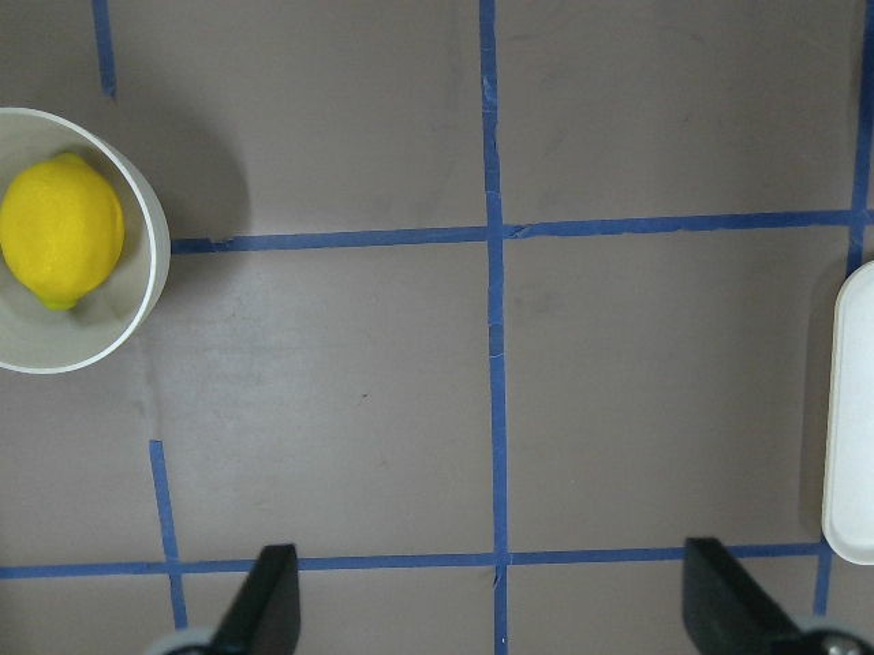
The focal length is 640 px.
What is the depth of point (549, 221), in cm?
41.7
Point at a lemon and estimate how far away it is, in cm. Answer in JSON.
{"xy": [62, 229], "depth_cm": 36.3}
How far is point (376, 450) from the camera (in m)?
0.453
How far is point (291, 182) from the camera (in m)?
0.414
